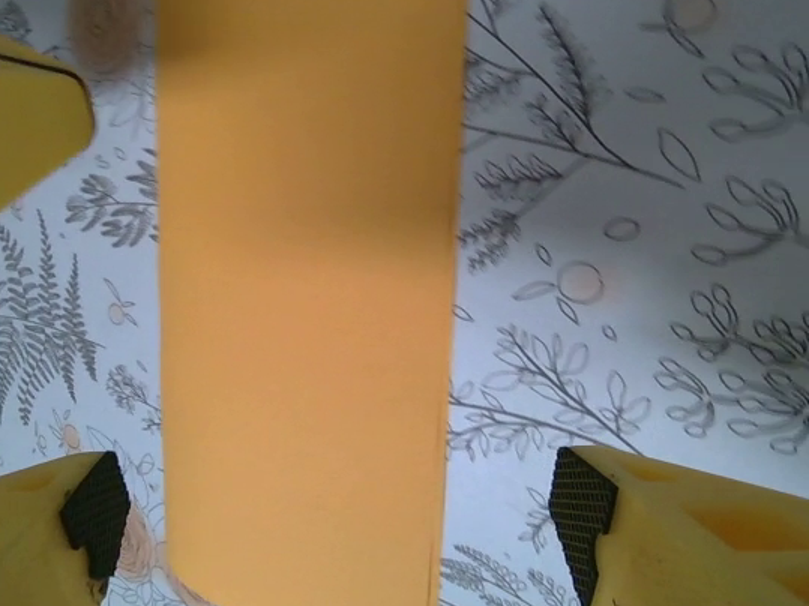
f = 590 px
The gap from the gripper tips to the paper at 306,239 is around 79 mm.
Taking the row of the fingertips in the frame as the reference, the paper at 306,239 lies above it.
